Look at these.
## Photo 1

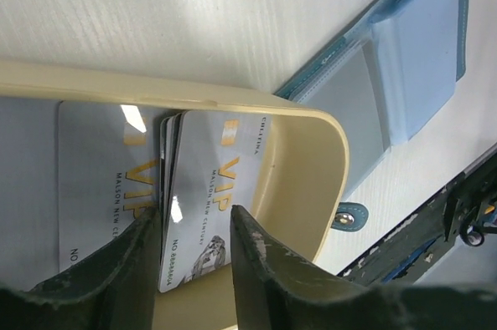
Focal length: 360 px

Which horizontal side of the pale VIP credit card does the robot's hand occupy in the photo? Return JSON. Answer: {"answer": "right"}
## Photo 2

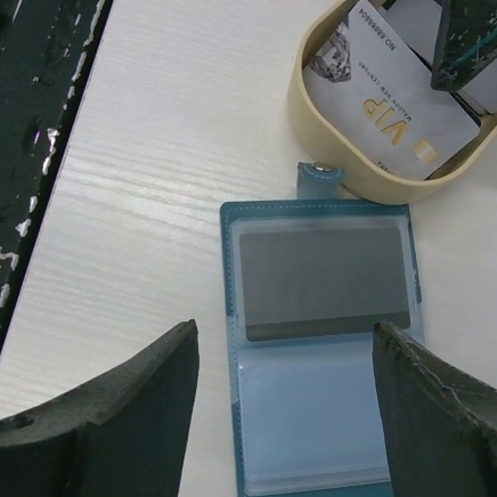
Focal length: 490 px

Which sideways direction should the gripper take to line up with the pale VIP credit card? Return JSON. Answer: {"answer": "right"}
